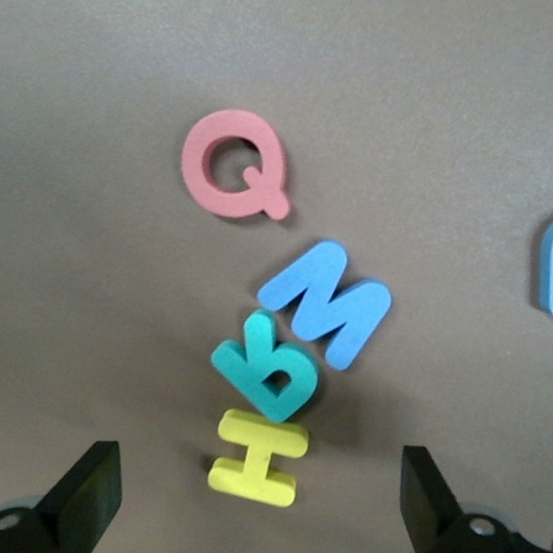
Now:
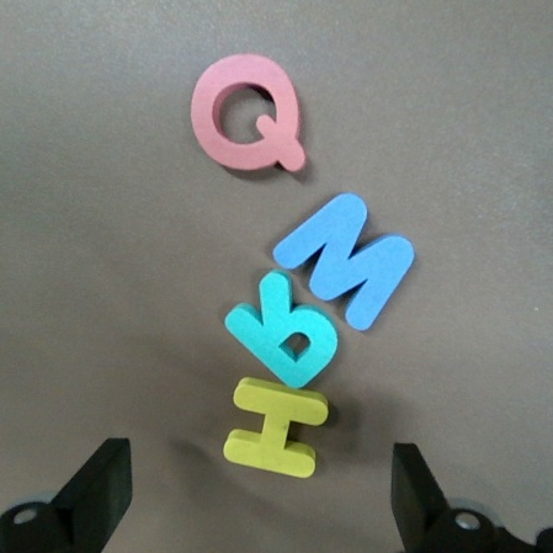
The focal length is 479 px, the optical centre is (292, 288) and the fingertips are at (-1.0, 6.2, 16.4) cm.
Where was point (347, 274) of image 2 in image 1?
[327, 317]
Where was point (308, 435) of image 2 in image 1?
[289, 465]
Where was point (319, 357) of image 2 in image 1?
[300, 394]
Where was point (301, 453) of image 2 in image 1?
[282, 483]
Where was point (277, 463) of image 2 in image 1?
[259, 492]
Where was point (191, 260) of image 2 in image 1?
[181, 297]
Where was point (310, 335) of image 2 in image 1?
[292, 373]
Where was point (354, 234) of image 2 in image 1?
[334, 280]
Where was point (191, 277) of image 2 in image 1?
[180, 313]
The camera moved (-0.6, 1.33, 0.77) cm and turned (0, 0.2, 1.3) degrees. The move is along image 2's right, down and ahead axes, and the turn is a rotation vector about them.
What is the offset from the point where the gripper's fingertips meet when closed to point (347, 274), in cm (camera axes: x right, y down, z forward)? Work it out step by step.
Match in image 1: (327, 317)
Lens distortion: small
With the camera's turn undone = (327, 317) rotated by (0, -0.2, -1.3) degrees = (326, 316)
Shift in y = 316 - 274 = 42 px
Pixels from centre = 316 - 288 = 28 px
Depth = (focal length × move down - pixels from centre × move ahead) / shift = (479 × 1.33 - 28 × 0.77) / 42 = (637.07 - 21.56) / 42 = 615.51 / 42 = 14.7 cm
Right of the camera = (x - centre x) × depth / focal length = (347 - 292) × 14.7 / 479 = 1.7 cm
Down from the camera = (y - centre y) × depth / focal length = (274 - 288) × 14.7 / 479 = -0.4 cm
Offset = (right, down, depth) - fingertips = (1.7, -0.4, 14.7) - (-1.0, 6.2, 16.4) = (2.7, -6.6, -1.7) cm
Between the fingers? no
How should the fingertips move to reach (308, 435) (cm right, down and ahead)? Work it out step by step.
Match in image 1: (289, 465)
Lens distortion: small
With the camera's turn undone = (289, 465) rotated by (0, -0.2, -1.3) degrees = (291, 465)
Shift in y = 465 - 435 = 30 px
Pixels from centre = 465 - 288 = 177 px
Depth = (focal length × move down - pixels from centre × move ahead) / shift = (479 × 1.33 - 177 × 0.77) / 30 = (637.07 - 136.29) / 30 = 500.78 / 30 = 16.7 cm
Right of the camera = (x - centre x) × depth / focal length = (308 - 292) × 16.7 / 479 = 0.6 cm
Down from the camera = (y - centre y) × depth / focal length = (435 - 288) × 16.7 / 479 = 5.1 cm
Offset = (right, down, depth) - fingertips = (0.6, 5.1, 16.7) - (-1.0, 6.2, 16.4) = (1.6, -1.1, 0.3) cm
Between the fingers? maybe
